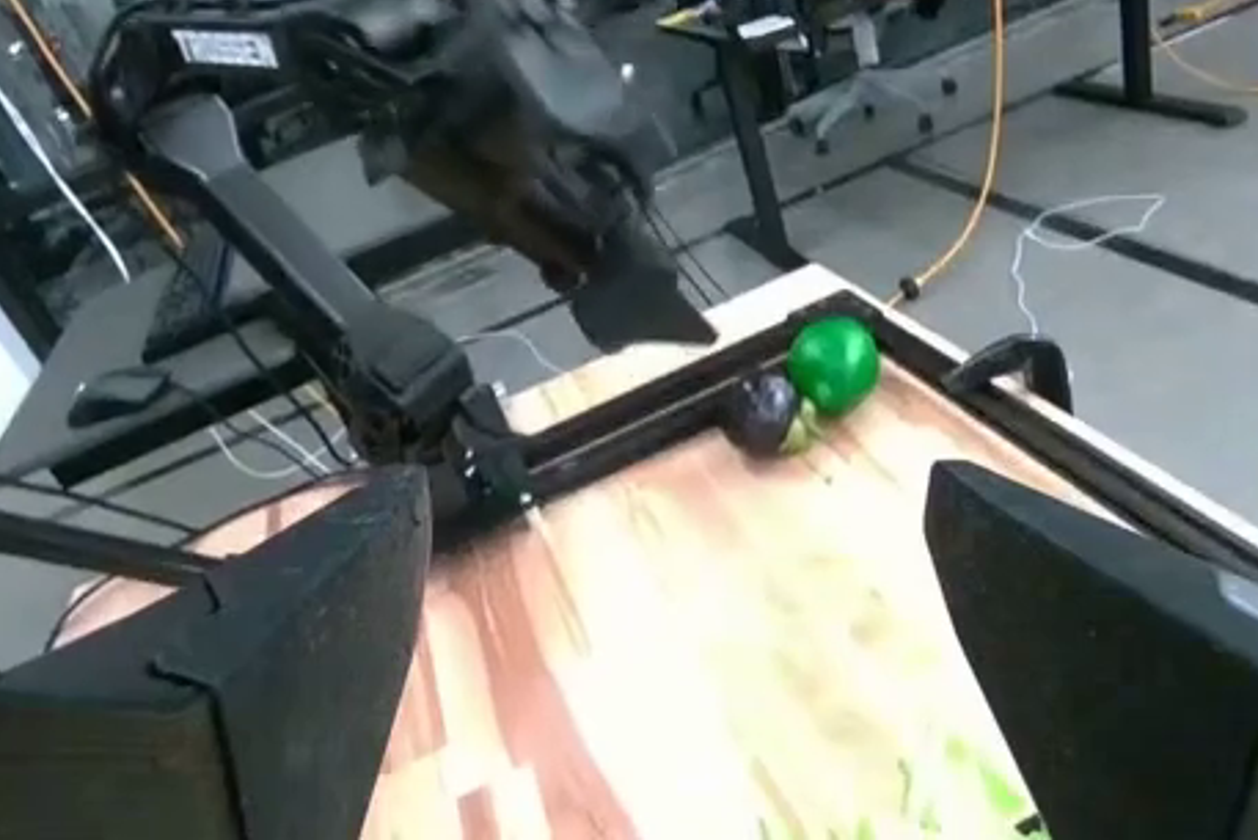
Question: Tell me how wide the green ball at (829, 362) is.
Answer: 6.7cm

